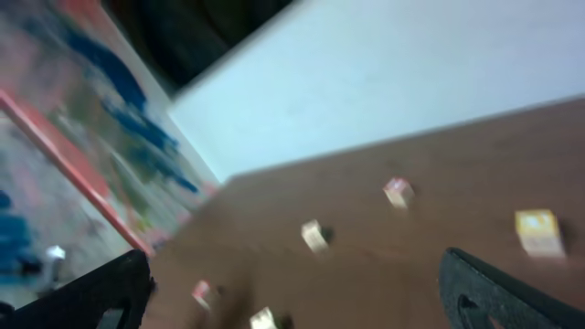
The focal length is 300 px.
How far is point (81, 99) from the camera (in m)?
1.11
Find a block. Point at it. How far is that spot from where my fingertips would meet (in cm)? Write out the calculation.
Where the fingertips would meet: at (289, 272), depth ≈ 9.5 cm
Block: at (537, 223), depth ≈ 29.5 cm
Ahead = object depth − fingertip depth = 29.5 − 9.5 = 20.0 cm
Right of the fingertips ≈ 24.9 cm
Down from the fingertips ≈ 2.6 cm
Distance = √(ahead² + right² + down²) = √(20.0² + 24.9² + 2.6²) = 32.0 cm
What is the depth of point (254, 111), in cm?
97.8
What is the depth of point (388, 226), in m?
0.45
